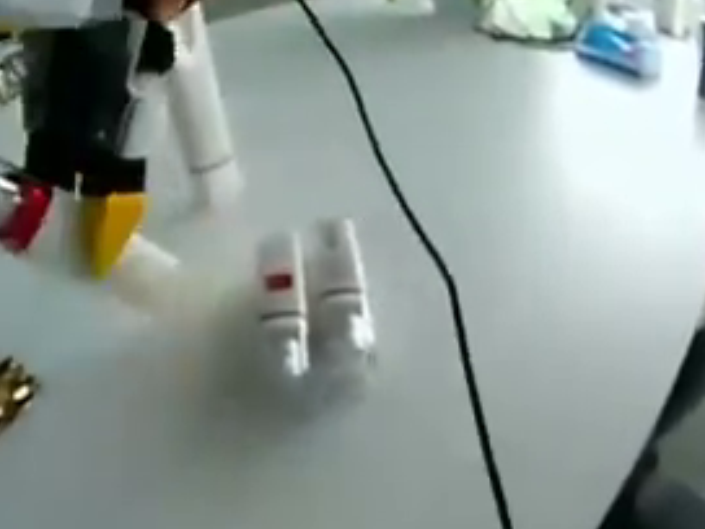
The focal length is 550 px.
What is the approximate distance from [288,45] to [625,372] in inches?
32.61

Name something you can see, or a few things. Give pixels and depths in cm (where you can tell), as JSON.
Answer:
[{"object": "black cable", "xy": [467, 369]}, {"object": "tall white bottle", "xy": [203, 123], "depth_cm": 42.0}]

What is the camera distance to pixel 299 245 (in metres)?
0.349

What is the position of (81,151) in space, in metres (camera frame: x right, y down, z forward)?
(-0.121, -0.058, 0.231)

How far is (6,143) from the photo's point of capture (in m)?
0.708

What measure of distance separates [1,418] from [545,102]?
665 millimetres

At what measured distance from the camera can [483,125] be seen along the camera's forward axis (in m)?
0.577

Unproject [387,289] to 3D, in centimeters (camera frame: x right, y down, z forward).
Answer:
(2.2, 1.5, 35.3)

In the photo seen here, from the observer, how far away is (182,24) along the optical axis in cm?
38.0

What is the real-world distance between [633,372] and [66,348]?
1.165ft

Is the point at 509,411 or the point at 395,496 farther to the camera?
the point at 509,411

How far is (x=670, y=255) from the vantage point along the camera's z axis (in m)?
0.386

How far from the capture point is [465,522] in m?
0.221

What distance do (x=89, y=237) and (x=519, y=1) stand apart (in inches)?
40.47

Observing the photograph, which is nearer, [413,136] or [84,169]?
[84,169]

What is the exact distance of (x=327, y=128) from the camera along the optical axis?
1.911 feet

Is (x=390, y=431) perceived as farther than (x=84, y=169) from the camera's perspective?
Yes

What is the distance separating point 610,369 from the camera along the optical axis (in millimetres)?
293
